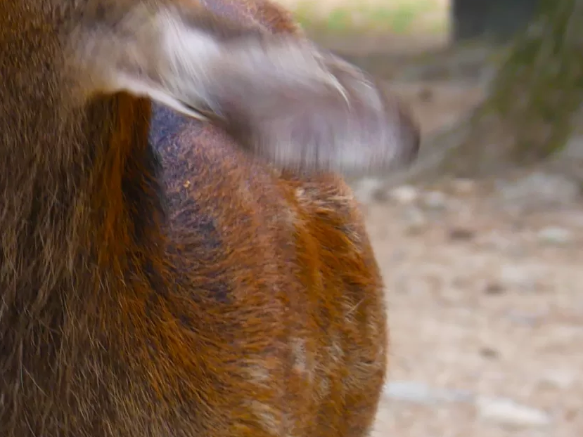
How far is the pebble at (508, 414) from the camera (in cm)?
648.8
